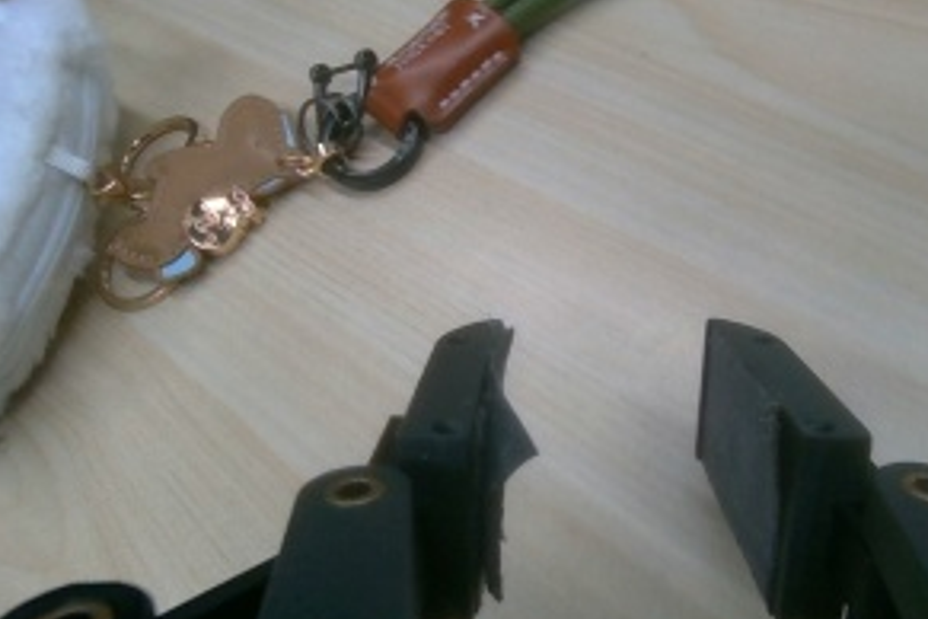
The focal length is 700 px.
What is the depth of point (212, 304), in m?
0.170
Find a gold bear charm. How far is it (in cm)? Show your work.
Position in the image: (202, 189)
Edges: (100, 265), (283, 112)
Span in pixels = √((283 - 100)² + (265 - 112)²) = 239 px
Physical span ≈ 6.4 cm
Distance = focal length · physical span / span in pixels = 700 · 6.4 / 239 = 18.7 cm
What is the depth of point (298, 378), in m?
0.155
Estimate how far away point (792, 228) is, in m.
0.138
